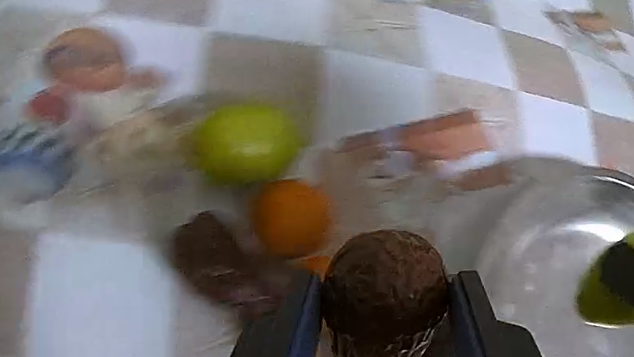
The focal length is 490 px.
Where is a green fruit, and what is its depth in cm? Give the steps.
Location: (241, 142)
Edges: (194, 143), (300, 143)
Size in the image = 300 - 194 = 106 px
Actual size ≈ 4.8 cm
Depth = focal length × actual size / size in the image = 490 × 4.8 / 106 = 22.2 cm
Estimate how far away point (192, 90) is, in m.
0.239
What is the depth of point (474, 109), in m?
0.298
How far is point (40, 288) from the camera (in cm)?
17.1
